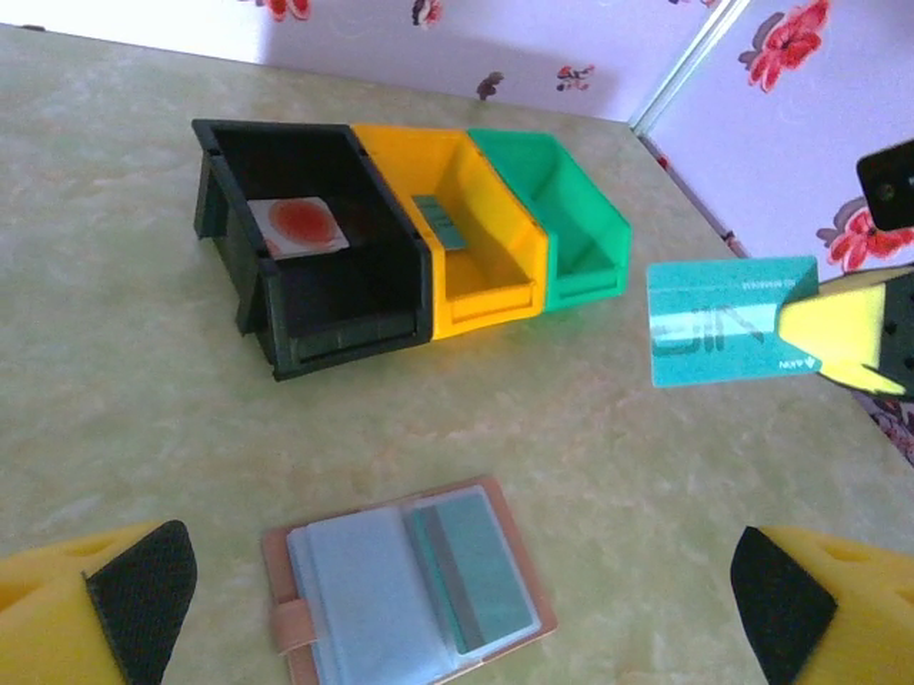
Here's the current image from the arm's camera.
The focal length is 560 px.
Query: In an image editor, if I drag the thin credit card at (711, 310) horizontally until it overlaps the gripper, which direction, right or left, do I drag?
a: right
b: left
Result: b
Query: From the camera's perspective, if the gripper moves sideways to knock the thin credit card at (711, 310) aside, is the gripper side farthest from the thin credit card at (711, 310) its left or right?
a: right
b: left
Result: b
